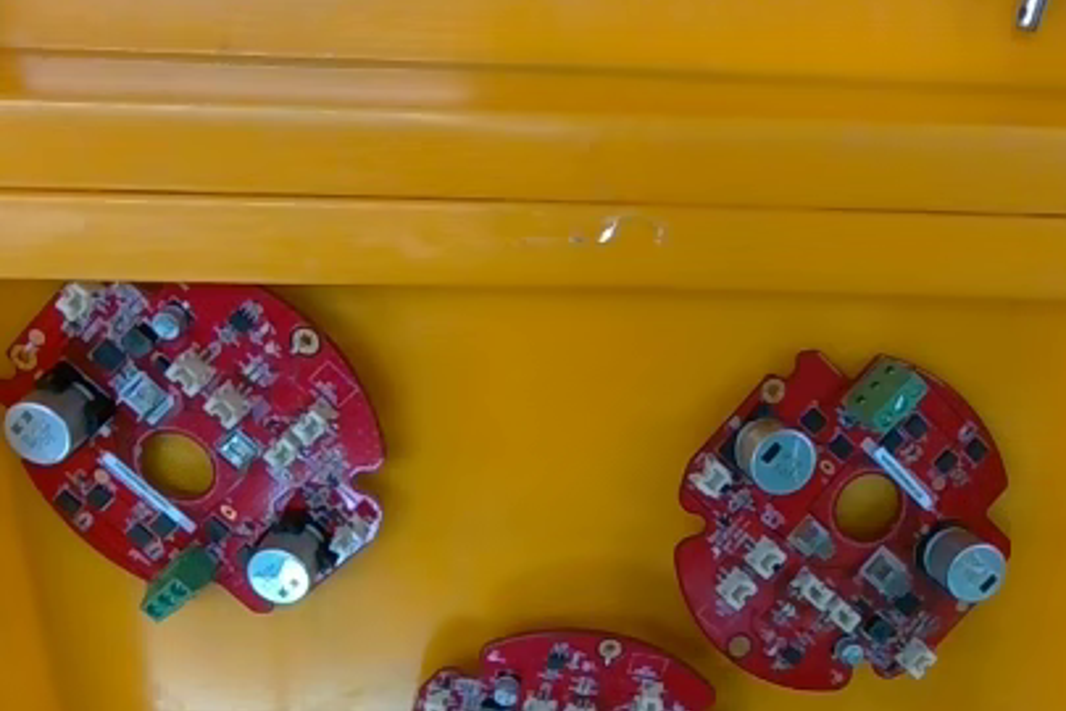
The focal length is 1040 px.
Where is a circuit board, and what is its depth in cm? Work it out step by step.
Position in the image: (777, 578)
Edge pixels: (733, 656), (954, 392)
Size in pixels = sqrt((954 - 733)**2 + (656 - 392)**2) = 344 px
True size ~ 9.0 cm
Depth = focal length * true size / size in pixels = 1040 * 9.0 / 344 = 27.2 cm
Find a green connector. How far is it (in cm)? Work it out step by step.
Position in the image: (185, 572)
Edge pixels: (149, 614), (208, 554)
Size in pixels = sqrt((208 - 149)**2 + (614 - 554)**2) = 84 px
True size ~ 2.0 cm
Depth = focal length * true size / size in pixels = 1040 * 2.0 / 84 = 24.8 cm
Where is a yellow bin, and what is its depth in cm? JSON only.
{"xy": [554, 138], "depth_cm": 17.6}
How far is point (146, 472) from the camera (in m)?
0.259
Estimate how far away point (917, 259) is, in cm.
18.8
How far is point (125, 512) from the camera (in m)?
0.262
